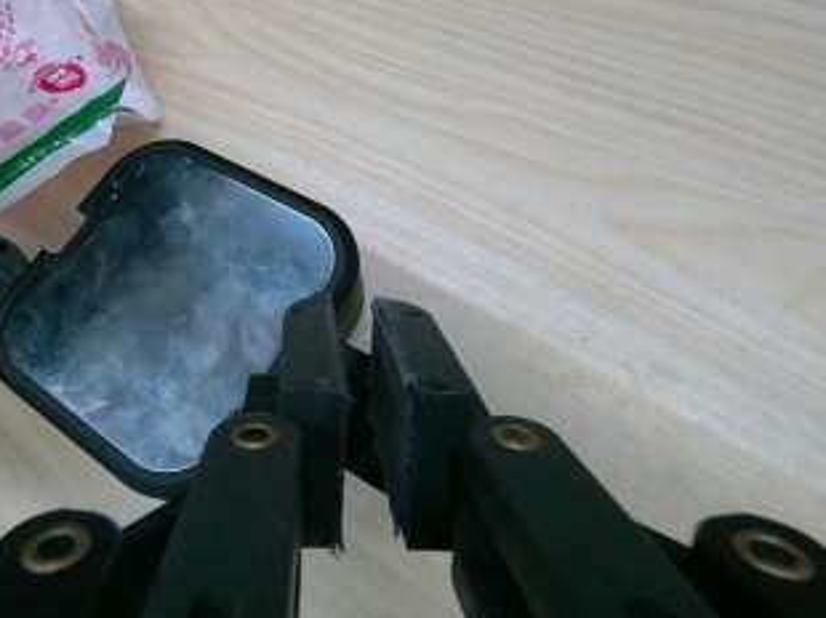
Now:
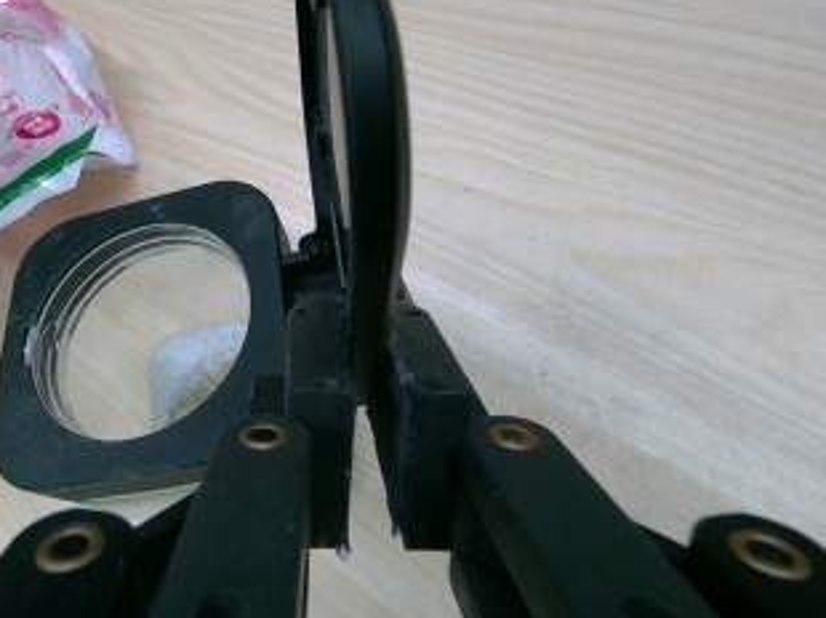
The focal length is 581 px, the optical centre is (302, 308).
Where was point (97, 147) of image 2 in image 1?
[124, 102]
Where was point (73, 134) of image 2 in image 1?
[101, 88]
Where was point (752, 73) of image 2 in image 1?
[794, 41]
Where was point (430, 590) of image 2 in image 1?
hidden
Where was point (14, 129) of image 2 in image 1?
[36, 81]
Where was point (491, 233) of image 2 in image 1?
[530, 199]
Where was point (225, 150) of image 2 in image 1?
[253, 108]
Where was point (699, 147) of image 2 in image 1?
[739, 117]
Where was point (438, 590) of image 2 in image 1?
hidden
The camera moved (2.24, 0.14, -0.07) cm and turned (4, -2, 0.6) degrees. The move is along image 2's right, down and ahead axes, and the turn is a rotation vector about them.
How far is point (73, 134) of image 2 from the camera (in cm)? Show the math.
Same point in image 1: (101, 88)
Lens distortion: small
Corrected for the turn = (101, 88) rotated by (-4, 2, -0.6) degrees = (126, 137)
Disparity in x = 126 - 73 = 53 px
Pixels from centre = 126 - 302 = -176 px
Depth = (focal length * move right - pixels from centre * move ahead) / disparity = (581 * 2.24 - (-176) * (-0.07)) / 53 = (1301.44 - 12.32) / 53 = 1289.12 / 53 = 24.3 cm
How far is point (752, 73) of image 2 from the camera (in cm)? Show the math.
Same point in image 1: (794, 41)
Lens distortion: small
Corrected for the turn = (794, 41) rotated by (-4, 2, -0.6) degrees = (812, 76)
Disparity in x = 812 - 752 = 60 px
Pixels from centre = 812 - 302 = 510 px
Depth = (focal length * move right - pixels from centre * move ahead) / disparity = (581 * 2.24 - 510 * (-0.07)) / 60 = (1301.44 - (-35.7)) / 60 = 1337.14 / 60 = 22.3 cm
